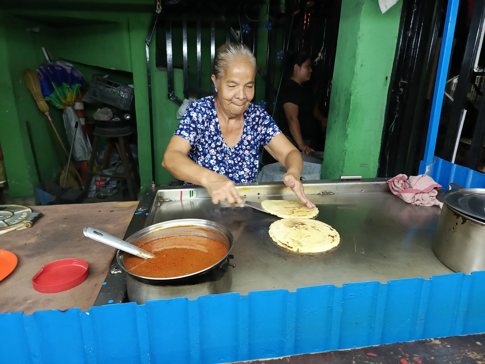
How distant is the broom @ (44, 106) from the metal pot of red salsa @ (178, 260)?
The distance is about 2.919 m.
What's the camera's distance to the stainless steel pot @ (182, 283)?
I'd estimate 0.844 m.
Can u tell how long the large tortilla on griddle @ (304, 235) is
Around 0.221 m long.
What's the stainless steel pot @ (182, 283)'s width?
Roughly 0.251 m.
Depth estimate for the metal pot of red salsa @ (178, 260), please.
About 0.967 m from the camera.
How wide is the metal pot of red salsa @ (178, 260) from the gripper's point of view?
Just about 0.272 m.
